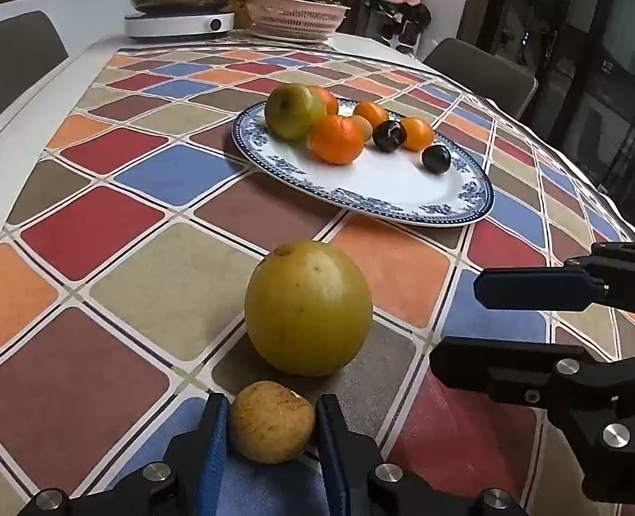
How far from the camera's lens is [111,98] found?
336 millimetres

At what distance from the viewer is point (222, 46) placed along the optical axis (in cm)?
59.9

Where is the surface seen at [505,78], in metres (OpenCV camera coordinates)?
(0.469, -0.453, 0.734)

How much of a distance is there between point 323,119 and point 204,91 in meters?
0.192

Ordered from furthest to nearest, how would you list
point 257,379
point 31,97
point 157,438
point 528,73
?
point 528,73 → point 31,97 → point 257,379 → point 157,438

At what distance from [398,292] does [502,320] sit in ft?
0.217

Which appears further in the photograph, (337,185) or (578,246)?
(578,246)

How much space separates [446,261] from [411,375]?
9.0 centimetres

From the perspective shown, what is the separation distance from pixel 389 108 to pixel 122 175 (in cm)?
33.2

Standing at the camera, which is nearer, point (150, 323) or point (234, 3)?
point (150, 323)

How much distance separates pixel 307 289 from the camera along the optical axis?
0.375ft

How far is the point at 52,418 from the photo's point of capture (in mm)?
98

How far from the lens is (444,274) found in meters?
0.203

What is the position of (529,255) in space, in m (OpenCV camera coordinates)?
(0.162, -0.008, 0.246)

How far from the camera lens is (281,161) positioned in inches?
9.47

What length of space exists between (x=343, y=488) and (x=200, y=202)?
0.586 feet

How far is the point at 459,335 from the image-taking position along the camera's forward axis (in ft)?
0.561

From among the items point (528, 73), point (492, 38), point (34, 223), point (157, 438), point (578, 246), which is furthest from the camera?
point (492, 38)

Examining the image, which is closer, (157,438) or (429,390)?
(157,438)

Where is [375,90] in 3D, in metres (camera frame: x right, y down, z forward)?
(0.087, -0.242, 0.483)

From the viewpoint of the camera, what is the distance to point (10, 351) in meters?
0.111

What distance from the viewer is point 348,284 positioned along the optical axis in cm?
12.3

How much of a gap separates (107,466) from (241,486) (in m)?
0.047
